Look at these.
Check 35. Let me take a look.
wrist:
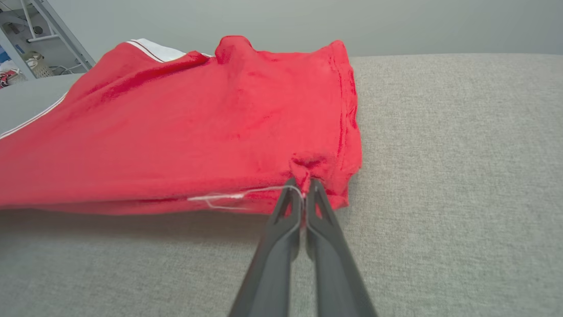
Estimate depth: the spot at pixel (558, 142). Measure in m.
0.178 m
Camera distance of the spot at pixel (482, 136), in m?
0.192 m
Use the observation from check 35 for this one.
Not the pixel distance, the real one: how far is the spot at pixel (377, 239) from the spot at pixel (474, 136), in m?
0.124 m
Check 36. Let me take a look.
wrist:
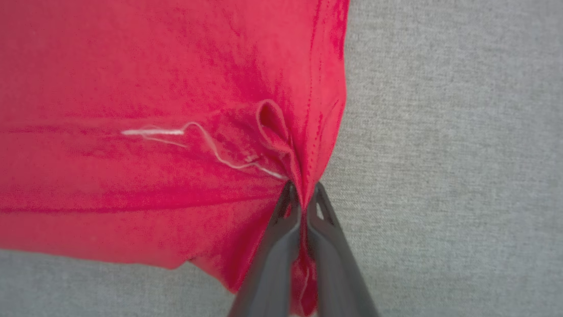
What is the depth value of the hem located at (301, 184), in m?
0.102 m
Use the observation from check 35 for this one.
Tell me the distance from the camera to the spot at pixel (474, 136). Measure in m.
0.194 m
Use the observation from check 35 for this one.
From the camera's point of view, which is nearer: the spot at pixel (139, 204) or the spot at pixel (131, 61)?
The spot at pixel (139, 204)
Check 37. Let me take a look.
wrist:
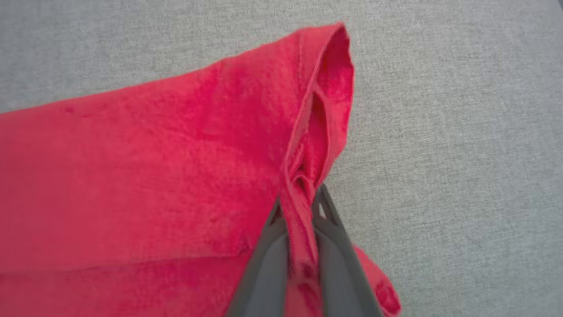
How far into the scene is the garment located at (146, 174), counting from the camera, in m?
0.128 m
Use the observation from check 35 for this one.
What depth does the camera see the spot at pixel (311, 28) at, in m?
0.500 m
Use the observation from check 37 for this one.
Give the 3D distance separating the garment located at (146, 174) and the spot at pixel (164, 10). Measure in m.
0.100 m
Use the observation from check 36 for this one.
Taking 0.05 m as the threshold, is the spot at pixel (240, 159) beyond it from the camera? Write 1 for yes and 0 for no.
1
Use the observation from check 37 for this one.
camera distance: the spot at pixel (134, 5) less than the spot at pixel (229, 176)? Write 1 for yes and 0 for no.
0
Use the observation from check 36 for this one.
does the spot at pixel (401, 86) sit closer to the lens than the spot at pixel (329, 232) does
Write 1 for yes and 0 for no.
0
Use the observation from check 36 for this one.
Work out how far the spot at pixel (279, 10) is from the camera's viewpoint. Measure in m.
0.118 m
